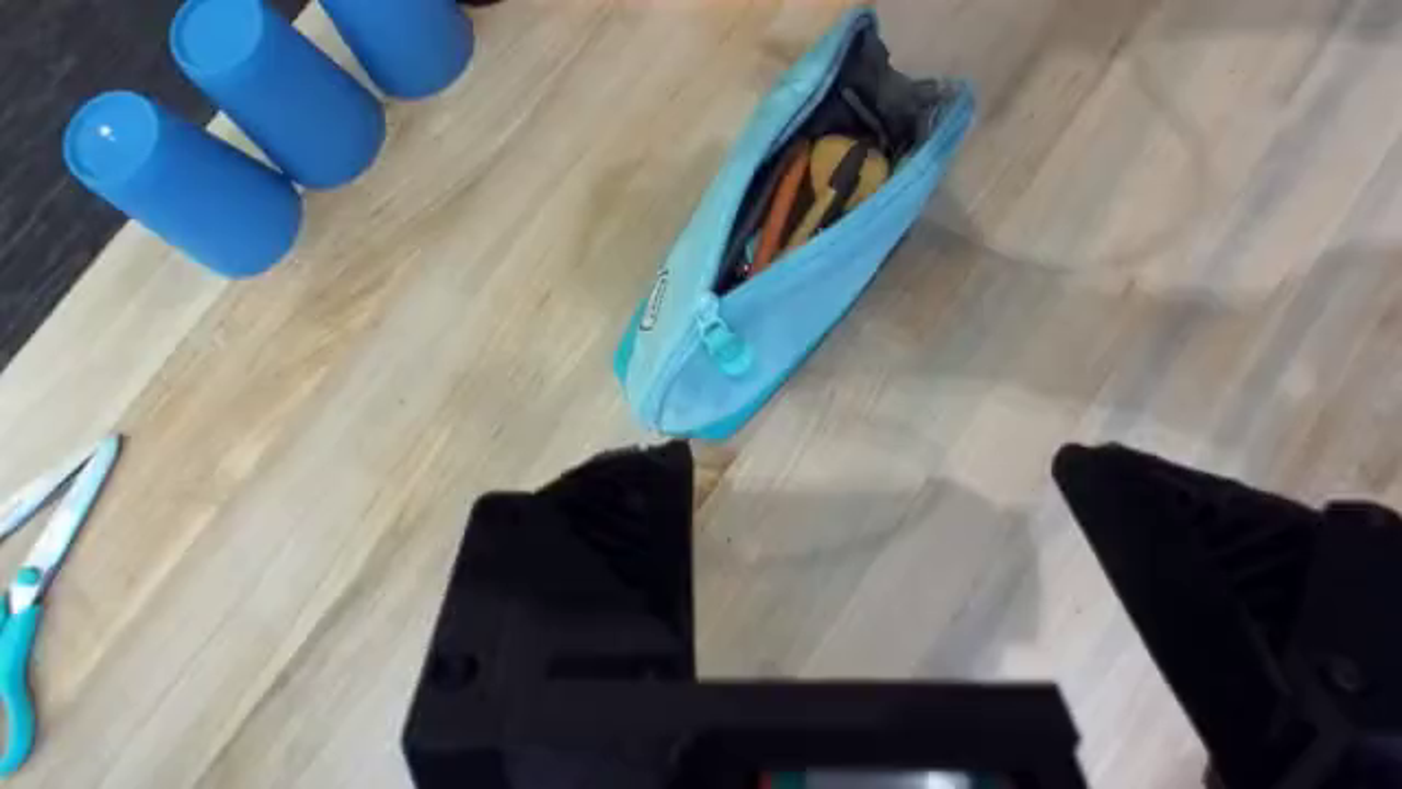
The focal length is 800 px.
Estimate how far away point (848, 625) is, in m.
0.414
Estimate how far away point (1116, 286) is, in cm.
43.2
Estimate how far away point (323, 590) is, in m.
0.449
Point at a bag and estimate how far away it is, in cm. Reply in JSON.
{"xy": [728, 332], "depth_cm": 35.8}
